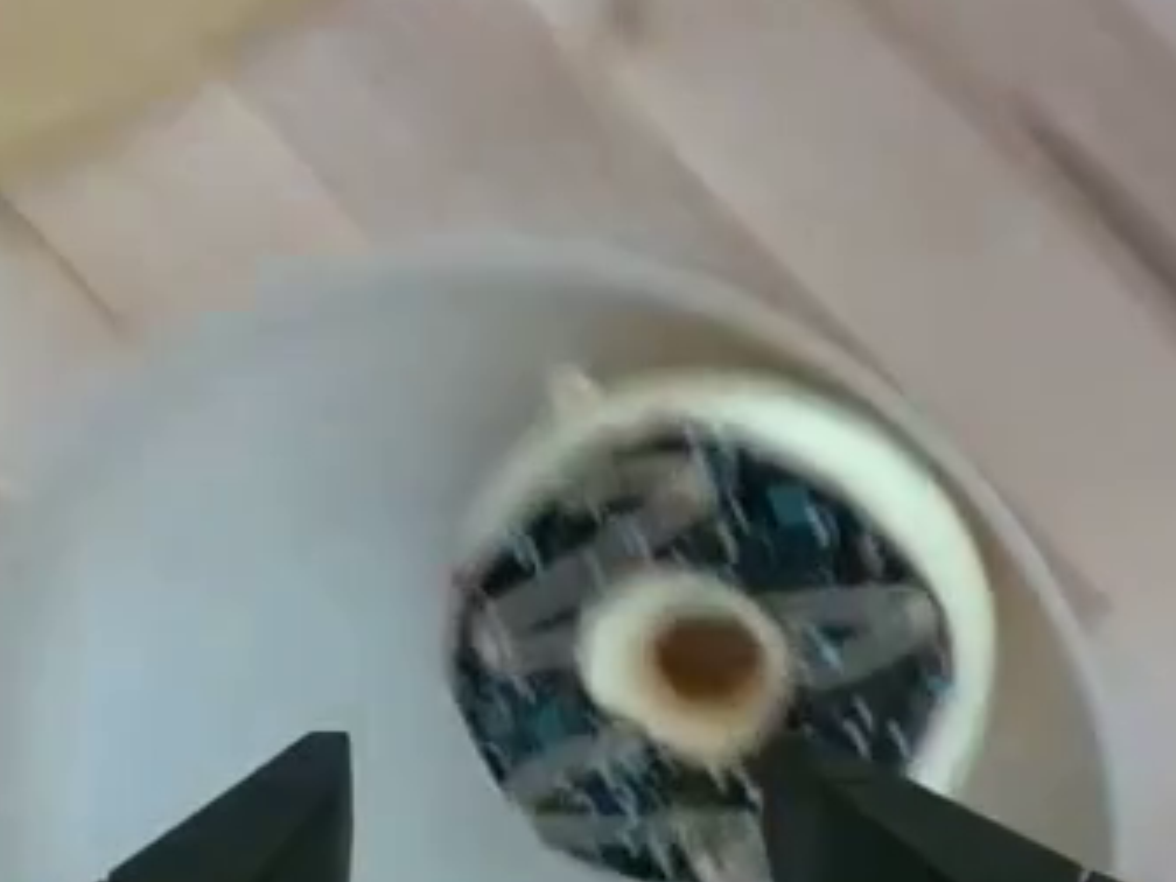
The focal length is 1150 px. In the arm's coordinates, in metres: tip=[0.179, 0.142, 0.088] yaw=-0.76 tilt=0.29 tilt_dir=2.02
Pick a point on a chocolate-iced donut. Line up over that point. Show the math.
Chocolate-iced donut: pixel (708, 659)
Spot straight below the gripper: (660, 628)
Offset right in the image ≈ 0.007 m
Offset up in the image ≈ -0.006 m
Image right, in the arm's axes = (cos(yaw), sin(yaw)) = (cos(-0.76), sin(-0.76)) = (0.725, -0.689)
Image up, in the arm's axes = (-sin(yaw), cos(yaw)) = (0.689, 0.725)
Move = offset right * image right + offset up * image up = 0.007 * (0.725, -0.689) + (-0.006) * (0.689, 0.725) = (0.001, -0.009) m
New position = tip + move = (0.179, 0.142) + (0.001, -0.009) = (0.180, 0.133) m
Length of the move = sqrt(0.001^2 + (-0.009)^2) = 0.009 m
Lined up already (within 0.02 m)? 0.009 < 0.02, so yes
